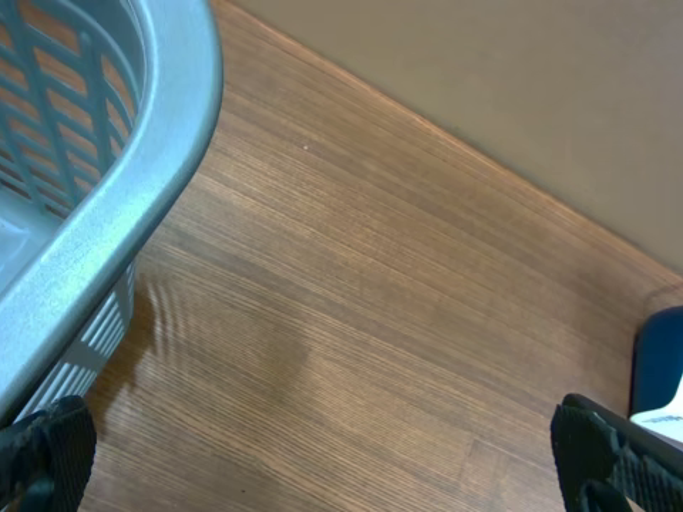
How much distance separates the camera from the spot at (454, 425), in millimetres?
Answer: Looks like 402 millimetres.
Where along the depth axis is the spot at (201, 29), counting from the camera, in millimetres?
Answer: About 125 millimetres from the camera.
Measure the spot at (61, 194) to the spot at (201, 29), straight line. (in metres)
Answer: 0.224 metres
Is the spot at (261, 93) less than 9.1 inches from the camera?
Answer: No
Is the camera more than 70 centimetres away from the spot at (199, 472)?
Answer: No
